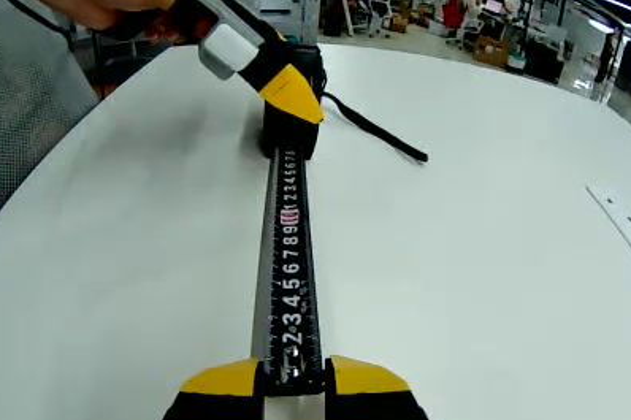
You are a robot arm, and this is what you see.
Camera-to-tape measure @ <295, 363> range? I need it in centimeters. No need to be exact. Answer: The depth is 12 cm.
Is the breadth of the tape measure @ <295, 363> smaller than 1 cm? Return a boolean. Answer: false
